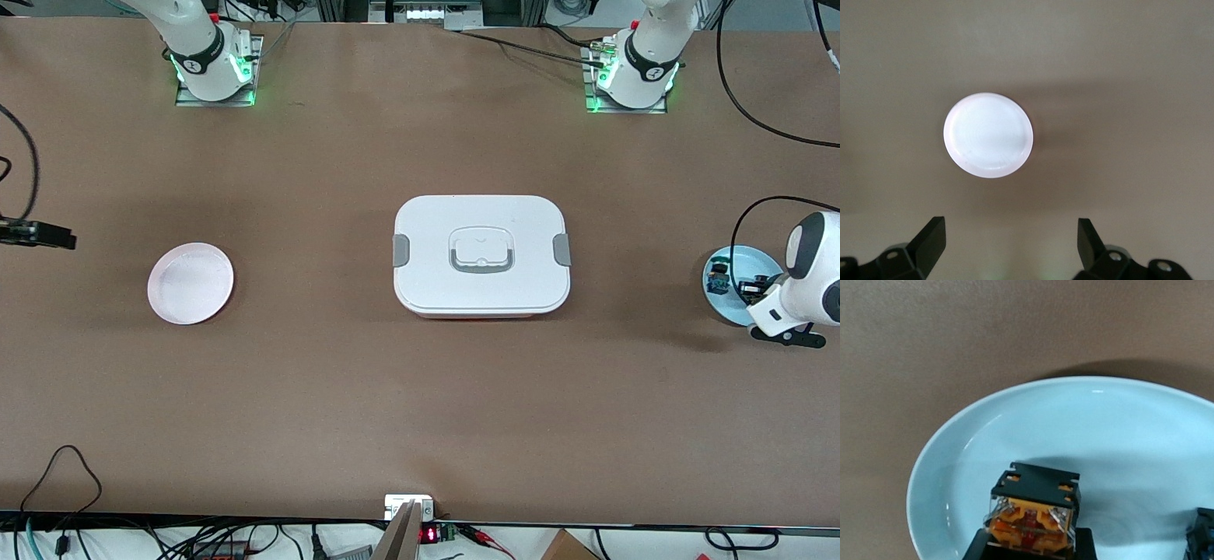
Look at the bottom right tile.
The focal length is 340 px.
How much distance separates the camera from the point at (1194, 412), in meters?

About 0.118m

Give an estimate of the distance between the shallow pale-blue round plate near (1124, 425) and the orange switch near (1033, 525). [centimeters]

About 5.3cm

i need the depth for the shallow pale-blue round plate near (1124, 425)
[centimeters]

About 13.1cm

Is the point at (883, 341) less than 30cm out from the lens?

Yep

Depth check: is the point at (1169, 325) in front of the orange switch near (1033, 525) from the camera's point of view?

Yep

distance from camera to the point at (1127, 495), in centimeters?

About 14.8cm

